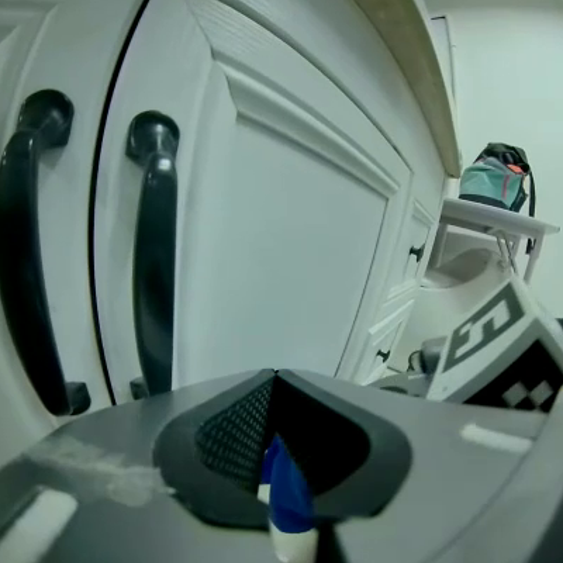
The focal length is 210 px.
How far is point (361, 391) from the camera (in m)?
0.076
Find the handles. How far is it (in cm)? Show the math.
Location: (151, 263)
Endpoints: (132, 252), (175, 253)
Span in pixels = sqrt((175 - 132)^2 + (253 - 252)^2) = 43 px
Actual span ≈ 1.2 cm
Depth = focal length * actual span / span in pixels = 210 * 1.2 / 43 = 5.9 cm
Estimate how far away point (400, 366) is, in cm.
76.2
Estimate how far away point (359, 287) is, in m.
0.221
